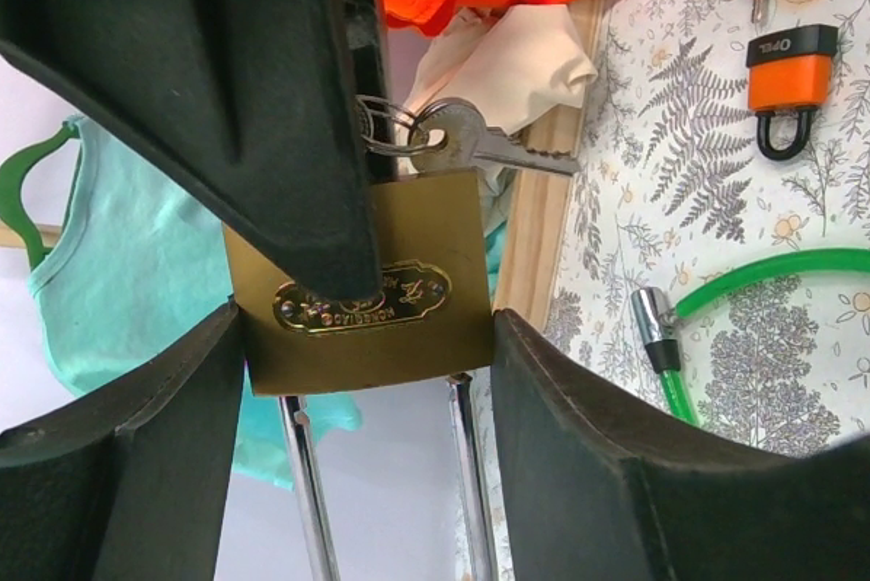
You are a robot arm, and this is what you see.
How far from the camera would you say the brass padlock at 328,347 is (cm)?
I'd estimate 13.7 centimeters.

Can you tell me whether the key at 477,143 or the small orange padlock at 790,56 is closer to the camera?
Closer: the key

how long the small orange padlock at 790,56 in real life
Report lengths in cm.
Around 7.0 centimeters, longest side.

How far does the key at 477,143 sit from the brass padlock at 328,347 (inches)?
Around 2.1 inches, point to point.

